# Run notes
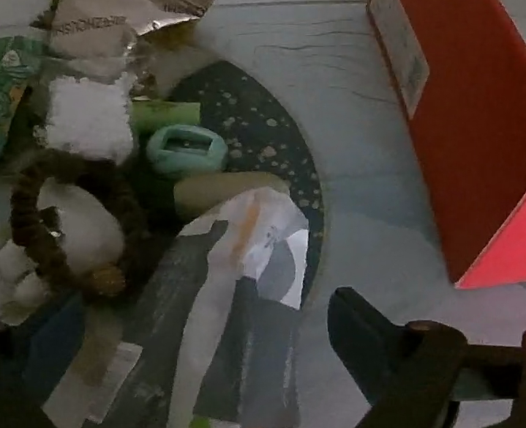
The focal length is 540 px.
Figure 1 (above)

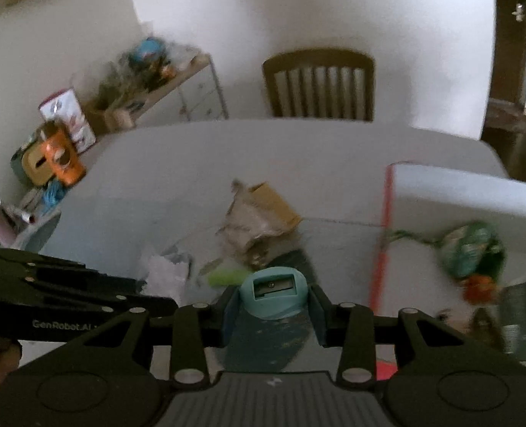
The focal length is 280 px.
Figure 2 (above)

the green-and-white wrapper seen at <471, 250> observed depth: 244 millimeters
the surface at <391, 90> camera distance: 1055 millimeters
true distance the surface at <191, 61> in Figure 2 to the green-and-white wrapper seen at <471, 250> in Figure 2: 1305 millimeters
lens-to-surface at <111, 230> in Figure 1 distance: 223 millimeters
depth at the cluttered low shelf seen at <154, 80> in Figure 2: 1042 millimeters
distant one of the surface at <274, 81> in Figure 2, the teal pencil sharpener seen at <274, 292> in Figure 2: the surface at <274, 81> in Figure 2
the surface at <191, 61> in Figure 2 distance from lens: 1162 millimeters
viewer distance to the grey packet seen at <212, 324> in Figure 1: 162 millimeters
